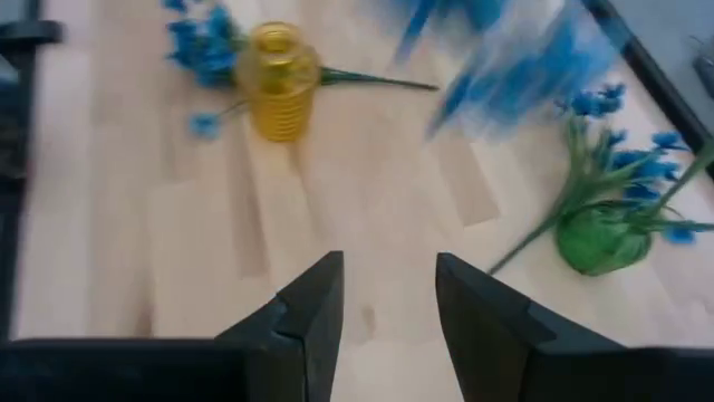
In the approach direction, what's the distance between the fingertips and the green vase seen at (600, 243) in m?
Counting only the direction the gripper points, the green vase seen at (600, 243) is ahead of the jaw tips by 0.194 m.
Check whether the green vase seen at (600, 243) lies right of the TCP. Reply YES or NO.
YES
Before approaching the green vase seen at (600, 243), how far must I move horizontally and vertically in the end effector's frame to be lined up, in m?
To line the gripper up with the green vase seen at (600, 243) in its own frame, it should move 0.207 m right and 0.093 m down.
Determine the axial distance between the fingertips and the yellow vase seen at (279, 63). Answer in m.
Looking down the gripper's axis, the fingertips are behind the yellow vase seen at (279, 63) by 0.209 m.
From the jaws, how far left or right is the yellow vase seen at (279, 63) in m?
In the left-right direction, the yellow vase seen at (279, 63) is displaced from the claw by 0.074 m left.
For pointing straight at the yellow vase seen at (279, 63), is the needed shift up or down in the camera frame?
In this camera frame, the fingers aim at the yellow vase seen at (279, 63) once they move up.
